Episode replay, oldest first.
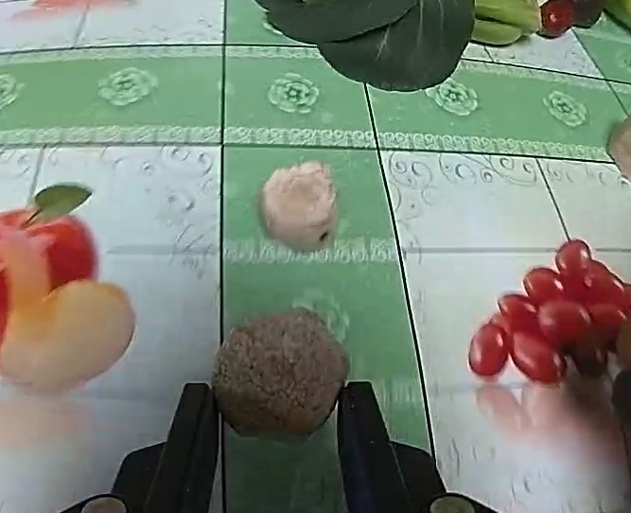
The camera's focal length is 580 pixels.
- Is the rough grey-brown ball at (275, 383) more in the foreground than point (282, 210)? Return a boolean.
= True
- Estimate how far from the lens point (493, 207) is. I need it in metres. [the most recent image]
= 0.208
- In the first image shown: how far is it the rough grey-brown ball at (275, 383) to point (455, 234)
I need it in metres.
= 0.108
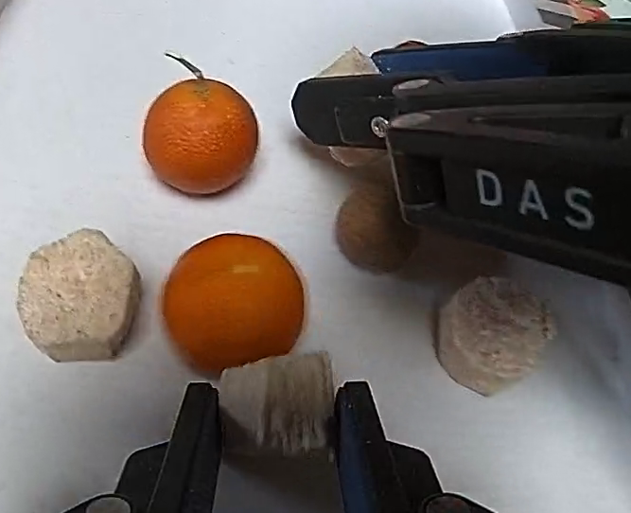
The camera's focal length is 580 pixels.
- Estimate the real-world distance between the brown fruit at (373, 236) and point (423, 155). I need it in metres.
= 0.061
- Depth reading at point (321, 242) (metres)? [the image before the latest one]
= 0.191
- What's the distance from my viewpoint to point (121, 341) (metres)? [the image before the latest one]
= 0.163
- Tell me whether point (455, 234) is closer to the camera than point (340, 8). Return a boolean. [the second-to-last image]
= True
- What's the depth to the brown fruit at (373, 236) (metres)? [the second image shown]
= 0.147
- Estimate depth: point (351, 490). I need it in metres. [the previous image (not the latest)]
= 0.094
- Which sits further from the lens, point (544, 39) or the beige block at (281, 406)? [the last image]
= point (544, 39)
